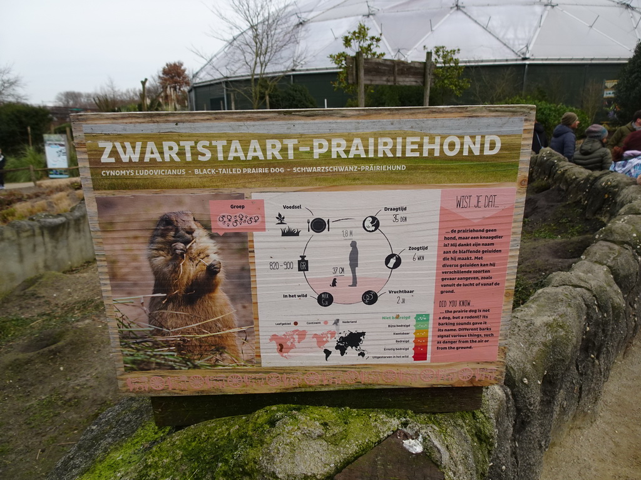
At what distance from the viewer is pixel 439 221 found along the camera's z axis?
1.63 metres

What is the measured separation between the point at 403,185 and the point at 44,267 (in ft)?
28.7

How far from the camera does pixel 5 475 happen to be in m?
3.47

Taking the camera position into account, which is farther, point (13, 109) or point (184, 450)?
point (13, 109)

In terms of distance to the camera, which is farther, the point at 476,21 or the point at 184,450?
the point at 476,21

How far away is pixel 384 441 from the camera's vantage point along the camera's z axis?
1.70 meters

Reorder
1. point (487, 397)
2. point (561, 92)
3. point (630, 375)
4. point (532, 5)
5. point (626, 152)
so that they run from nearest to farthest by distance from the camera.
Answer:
point (487, 397) < point (630, 375) < point (626, 152) < point (561, 92) < point (532, 5)

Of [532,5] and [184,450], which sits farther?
[532,5]

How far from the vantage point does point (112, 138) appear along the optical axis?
1.51 metres

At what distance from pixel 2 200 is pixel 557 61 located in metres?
25.8

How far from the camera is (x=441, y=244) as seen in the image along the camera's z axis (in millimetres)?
1657

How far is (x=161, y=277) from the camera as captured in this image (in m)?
1.64

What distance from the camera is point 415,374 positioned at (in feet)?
5.87

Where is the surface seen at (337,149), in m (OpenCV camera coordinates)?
(0.06, -0.32, 1.54)

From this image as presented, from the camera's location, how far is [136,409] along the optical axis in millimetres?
2510

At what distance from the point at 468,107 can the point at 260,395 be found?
1396 millimetres

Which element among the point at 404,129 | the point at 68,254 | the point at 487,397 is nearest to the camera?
the point at 404,129

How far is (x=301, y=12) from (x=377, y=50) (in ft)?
34.3

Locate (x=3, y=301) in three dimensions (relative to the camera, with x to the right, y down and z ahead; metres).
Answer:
(-5.06, 0.98, 7.08)

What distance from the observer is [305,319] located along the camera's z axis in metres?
1.72

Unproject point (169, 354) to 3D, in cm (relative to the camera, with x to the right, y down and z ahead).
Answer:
(-58, 44, 170)

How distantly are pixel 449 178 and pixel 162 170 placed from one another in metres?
1.01

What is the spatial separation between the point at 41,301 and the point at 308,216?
713 centimetres
